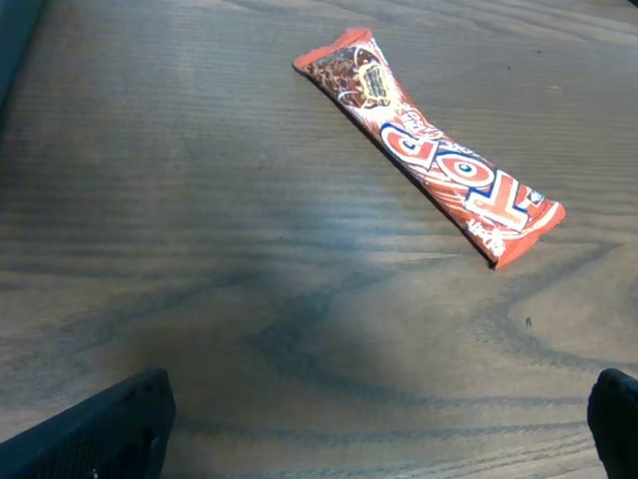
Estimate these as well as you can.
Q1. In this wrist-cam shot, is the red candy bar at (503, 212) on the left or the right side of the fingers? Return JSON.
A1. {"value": "right"}

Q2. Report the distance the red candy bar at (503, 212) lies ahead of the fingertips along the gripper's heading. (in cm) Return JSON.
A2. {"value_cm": 14.4}

